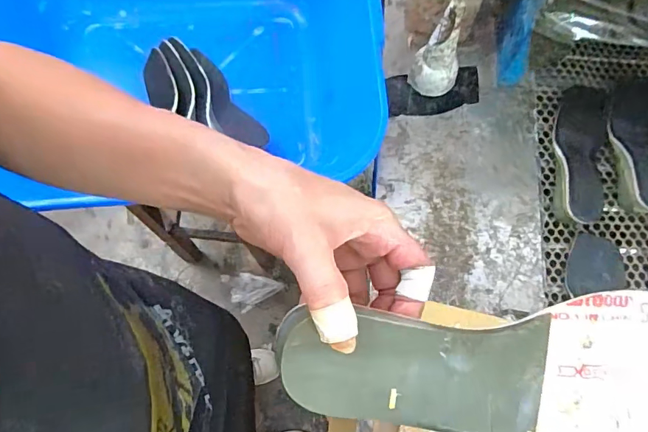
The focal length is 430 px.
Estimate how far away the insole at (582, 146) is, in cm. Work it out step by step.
Edge pixels: (578, 85), (578, 225)
Real span ≈ 21.2 cm
Span in the image = 225 - 85 = 140 px
Depth = focal length × real span / span in the image = 430 × 21.2 / 140 = 65.1 cm
